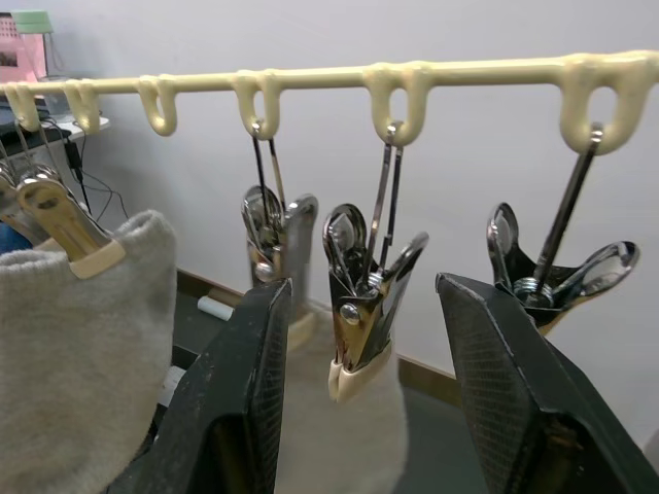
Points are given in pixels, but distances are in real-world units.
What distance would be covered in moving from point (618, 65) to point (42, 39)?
4.054 ft

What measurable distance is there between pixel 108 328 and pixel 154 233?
53 mm

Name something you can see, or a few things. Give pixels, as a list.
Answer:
- empty clip (550, 281)

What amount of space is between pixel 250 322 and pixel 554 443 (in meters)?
0.055

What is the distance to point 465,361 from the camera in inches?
3.45

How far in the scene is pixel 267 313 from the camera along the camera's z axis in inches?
3.17

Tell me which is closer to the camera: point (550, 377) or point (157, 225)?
point (550, 377)

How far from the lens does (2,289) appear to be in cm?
15.9

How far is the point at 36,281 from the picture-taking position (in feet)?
0.551

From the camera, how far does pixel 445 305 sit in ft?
0.344

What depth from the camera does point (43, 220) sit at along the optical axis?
166mm

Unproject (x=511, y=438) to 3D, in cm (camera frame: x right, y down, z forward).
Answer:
(3.0, 3.2, 6.6)

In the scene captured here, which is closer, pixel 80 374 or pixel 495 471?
pixel 495 471

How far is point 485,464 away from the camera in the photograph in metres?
0.075

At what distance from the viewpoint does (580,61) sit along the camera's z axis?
11.0cm

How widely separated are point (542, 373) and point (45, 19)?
1.226 meters

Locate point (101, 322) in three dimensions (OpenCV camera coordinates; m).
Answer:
(-0.112, 0.038, 0.196)

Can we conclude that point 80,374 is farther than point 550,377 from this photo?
Yes
